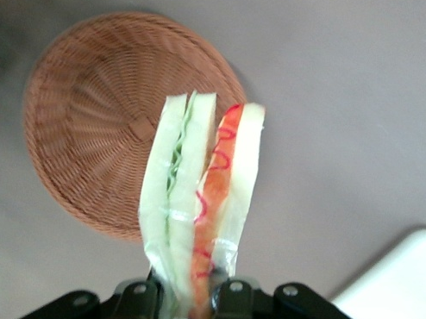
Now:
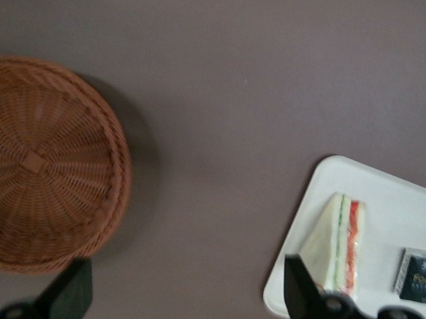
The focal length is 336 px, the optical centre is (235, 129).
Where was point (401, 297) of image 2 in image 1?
out of view
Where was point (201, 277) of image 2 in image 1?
hidden
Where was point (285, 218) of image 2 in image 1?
[357, 268]
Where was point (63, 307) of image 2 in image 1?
on the gripper
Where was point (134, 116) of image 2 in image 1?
hidden
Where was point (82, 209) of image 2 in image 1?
hidden
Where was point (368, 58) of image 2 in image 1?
out of view
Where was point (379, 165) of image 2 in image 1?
out of view
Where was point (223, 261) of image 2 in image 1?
[280, 283]
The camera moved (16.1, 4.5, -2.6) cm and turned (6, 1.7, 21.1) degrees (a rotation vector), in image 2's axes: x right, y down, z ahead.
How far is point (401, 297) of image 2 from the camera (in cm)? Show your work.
Match in image 1: out of view, so can't triangulate
Depth by eye ≈ 49.2 cm
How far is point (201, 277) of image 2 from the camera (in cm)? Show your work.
Match in image 1: hidden, so can't triangulate
Depth by eye ≈ 51.0 cm
